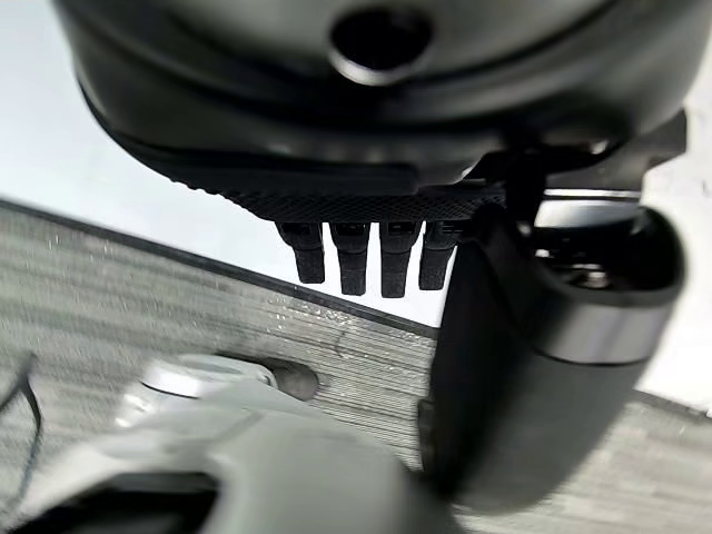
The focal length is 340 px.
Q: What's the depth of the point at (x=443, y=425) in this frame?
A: Maybe 3.0 in.
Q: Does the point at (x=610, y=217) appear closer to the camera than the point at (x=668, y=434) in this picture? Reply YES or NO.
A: YES
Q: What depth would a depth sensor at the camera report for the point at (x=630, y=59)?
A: It's about 1.7 in away.
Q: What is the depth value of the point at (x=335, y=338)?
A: Somewhere near 21.9 in.
